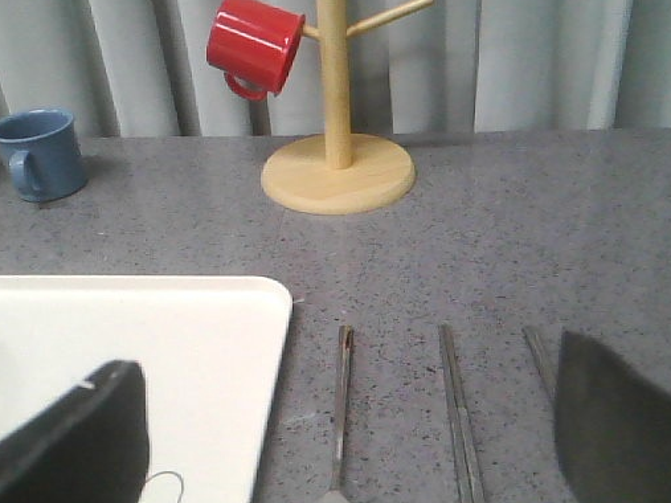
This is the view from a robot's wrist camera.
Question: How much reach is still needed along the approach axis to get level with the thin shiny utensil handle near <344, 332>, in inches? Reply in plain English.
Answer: Projected onto the approach axis, the distance from the fingertips to the thin shiny utensil handle near <344, 332> comes to 11.4 inches.

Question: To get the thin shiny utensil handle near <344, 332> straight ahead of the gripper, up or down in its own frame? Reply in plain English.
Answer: To aim directly at the thin shiny utensil handle near <344, 332>, the end effector must shift, in its own frame, down.

